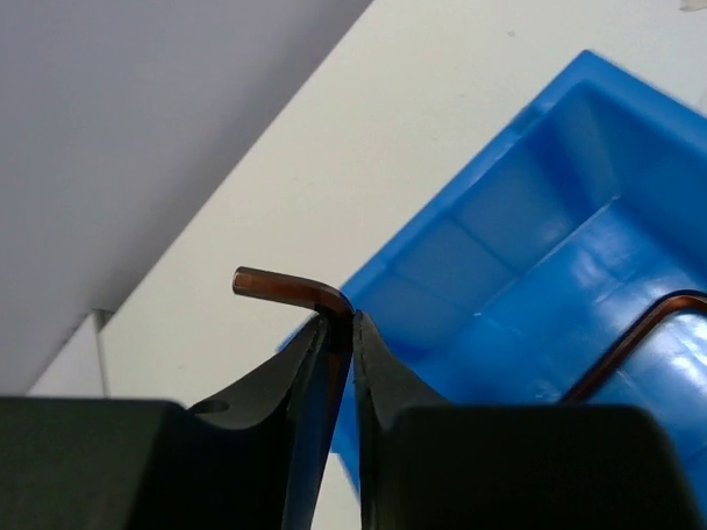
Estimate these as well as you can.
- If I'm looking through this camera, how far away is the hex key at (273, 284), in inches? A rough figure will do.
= 5
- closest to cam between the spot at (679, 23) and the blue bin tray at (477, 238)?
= blue bin tray at (477, 238)
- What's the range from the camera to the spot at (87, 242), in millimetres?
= 548
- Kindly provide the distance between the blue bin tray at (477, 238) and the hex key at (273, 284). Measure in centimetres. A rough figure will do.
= 13
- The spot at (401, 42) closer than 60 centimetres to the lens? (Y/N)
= Y
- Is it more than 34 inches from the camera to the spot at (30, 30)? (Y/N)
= N
